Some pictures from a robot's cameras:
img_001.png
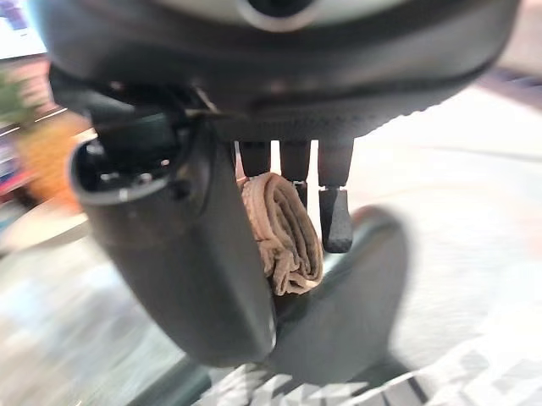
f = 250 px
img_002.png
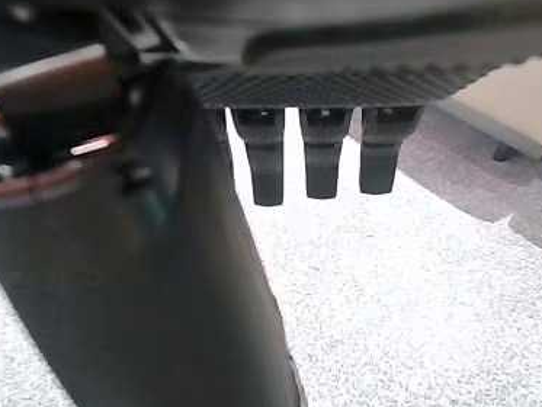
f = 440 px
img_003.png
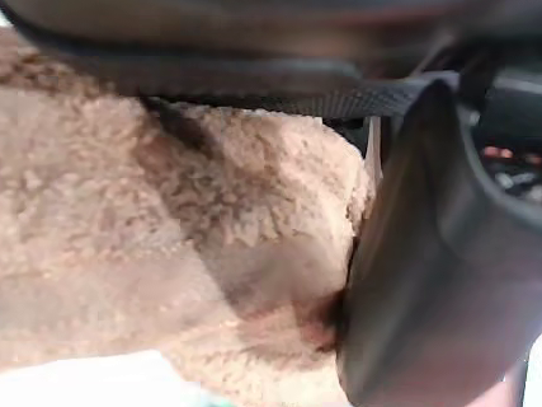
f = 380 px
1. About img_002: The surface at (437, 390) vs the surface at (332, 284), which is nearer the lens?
the surface at (437, 390)
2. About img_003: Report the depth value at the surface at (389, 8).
51 mm
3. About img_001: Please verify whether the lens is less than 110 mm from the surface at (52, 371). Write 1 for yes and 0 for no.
0
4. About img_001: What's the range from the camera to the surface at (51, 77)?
50 mm
